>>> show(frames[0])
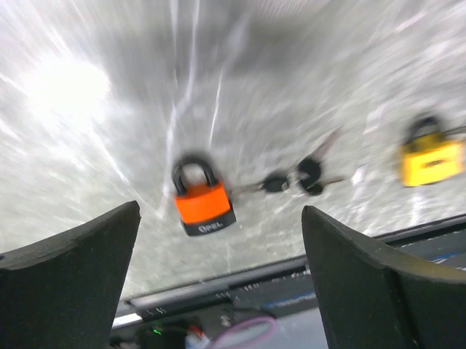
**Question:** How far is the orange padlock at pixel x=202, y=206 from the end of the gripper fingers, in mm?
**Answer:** 88 mm

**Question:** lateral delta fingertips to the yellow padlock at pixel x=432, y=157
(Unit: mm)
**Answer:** right: 183 mm

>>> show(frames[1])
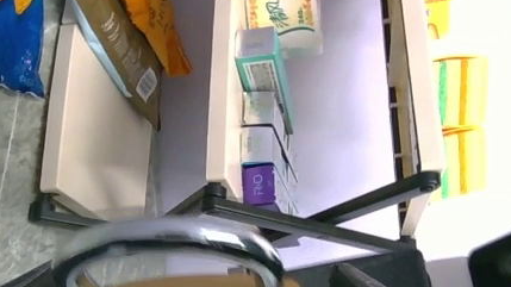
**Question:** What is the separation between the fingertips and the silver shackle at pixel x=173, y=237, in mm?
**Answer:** 51 mm

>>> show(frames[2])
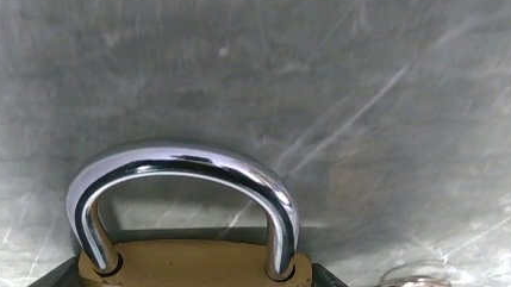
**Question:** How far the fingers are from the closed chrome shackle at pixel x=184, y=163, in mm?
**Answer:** 54 mm

